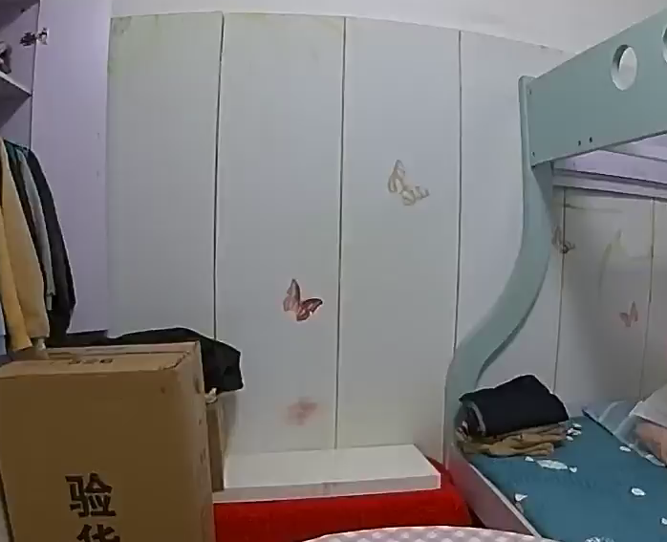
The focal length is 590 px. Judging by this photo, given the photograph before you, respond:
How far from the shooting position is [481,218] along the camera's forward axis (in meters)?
1.951

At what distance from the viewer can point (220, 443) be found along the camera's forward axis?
1.535m

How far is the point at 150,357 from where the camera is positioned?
49.11 inches

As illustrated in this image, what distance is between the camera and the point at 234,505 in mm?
1467

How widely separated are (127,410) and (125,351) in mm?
273

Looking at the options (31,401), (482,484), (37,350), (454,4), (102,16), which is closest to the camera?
(31,401)

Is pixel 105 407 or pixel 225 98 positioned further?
pixel 225 98

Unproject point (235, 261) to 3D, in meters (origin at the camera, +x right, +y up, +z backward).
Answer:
(-0.308, 0.034, -1.845)

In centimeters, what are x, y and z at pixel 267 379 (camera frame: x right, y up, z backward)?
(-21.5, -34.9, -186.7)

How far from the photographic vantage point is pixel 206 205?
1.829 m

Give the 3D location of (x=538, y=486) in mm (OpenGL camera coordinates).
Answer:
(559, -560, -1435)

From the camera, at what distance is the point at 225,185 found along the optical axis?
1836mm

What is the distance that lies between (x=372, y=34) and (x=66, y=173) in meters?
1.087

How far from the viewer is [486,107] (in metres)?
1.948

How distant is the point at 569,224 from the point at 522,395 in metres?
0.651

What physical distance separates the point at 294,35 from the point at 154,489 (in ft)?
4.813

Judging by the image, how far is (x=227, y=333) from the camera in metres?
1.846

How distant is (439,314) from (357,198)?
46.7 centimetres

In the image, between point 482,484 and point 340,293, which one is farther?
point 340,293

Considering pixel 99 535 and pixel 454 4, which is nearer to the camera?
pixel 99 535

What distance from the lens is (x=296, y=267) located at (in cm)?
187.4

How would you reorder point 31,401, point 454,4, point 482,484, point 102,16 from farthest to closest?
point 454,4 > point 102,16 > point 482,484 > point 31,401

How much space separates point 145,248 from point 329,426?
2.752 ft
